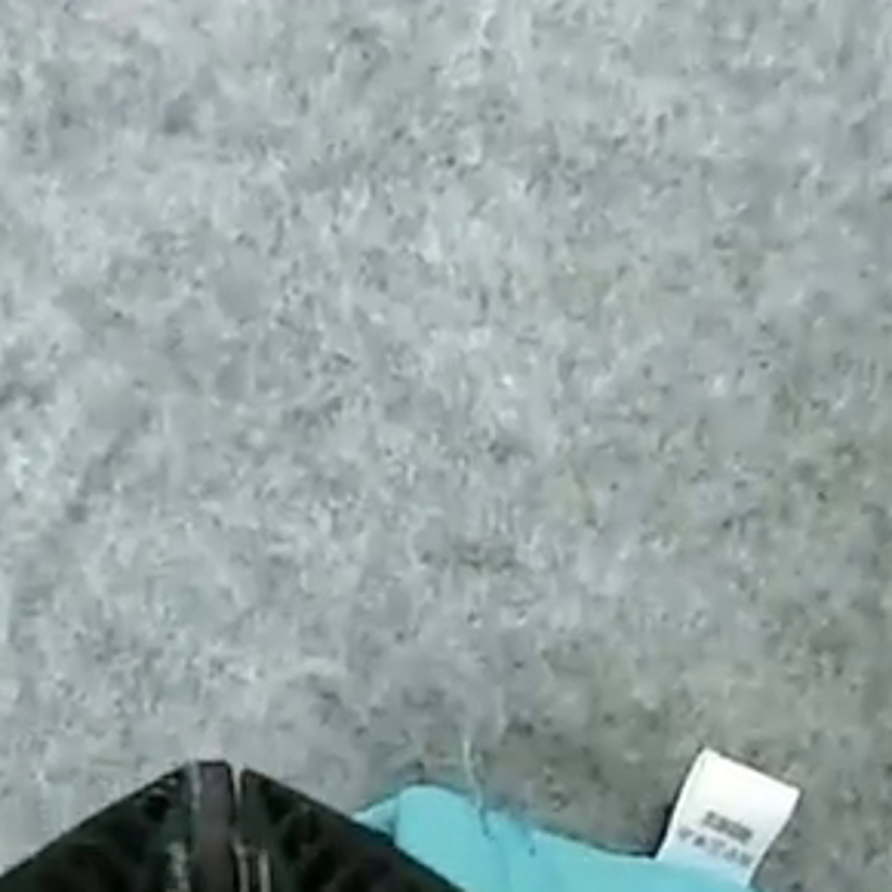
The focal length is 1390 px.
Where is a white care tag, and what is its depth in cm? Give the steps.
Position in the image: (727, 819)
Edges: (674, 800), (770, 842)
Size in the image = √((770 − 674)² + (842 − 800)²) = 105 px
Real size ≈ 1.3 cm
Depth = focal length × real size ÷ size in the image = 1390 × 1.3 ÷ 105 = 17.2 cm
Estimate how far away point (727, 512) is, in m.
0.172
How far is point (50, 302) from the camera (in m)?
0.161
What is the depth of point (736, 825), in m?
0.170
